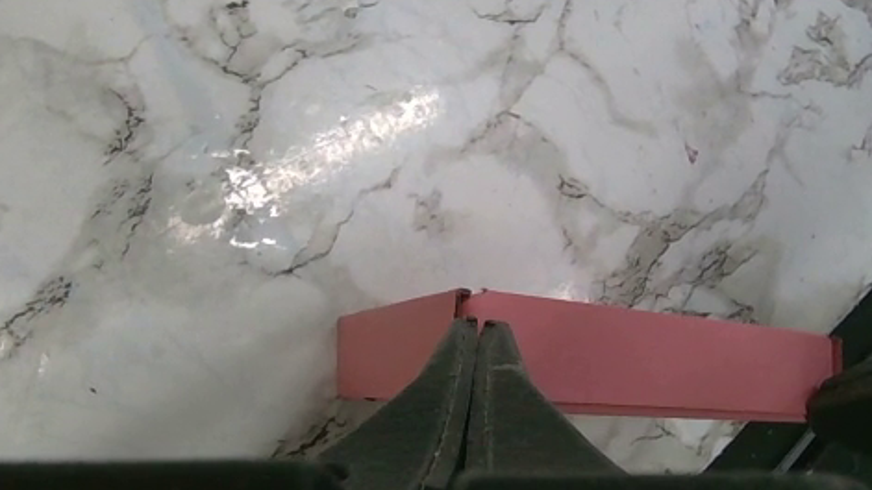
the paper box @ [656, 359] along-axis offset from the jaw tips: 0.01m
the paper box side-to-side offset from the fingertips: 0.04m right
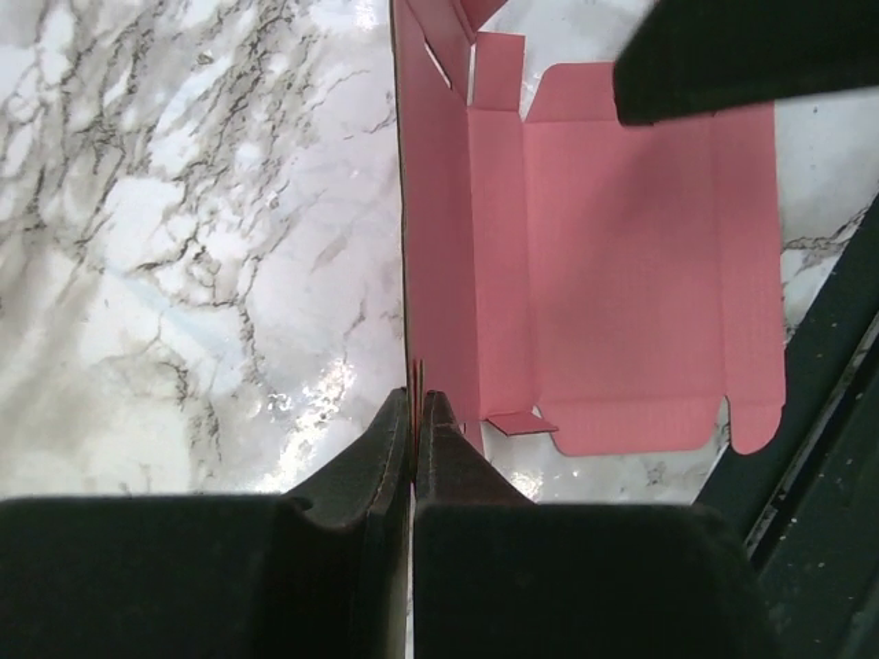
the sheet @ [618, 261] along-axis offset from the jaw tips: 0.08m
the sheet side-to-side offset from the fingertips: 0.08m right
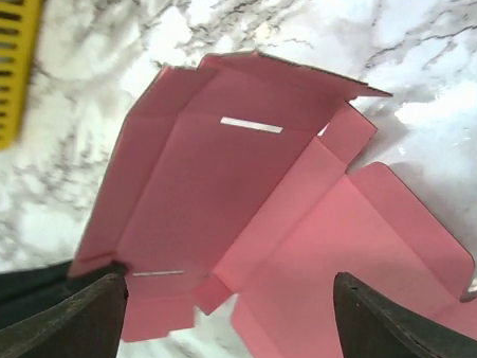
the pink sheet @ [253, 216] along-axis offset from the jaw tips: 0.09m
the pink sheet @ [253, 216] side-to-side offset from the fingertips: 0.01m right
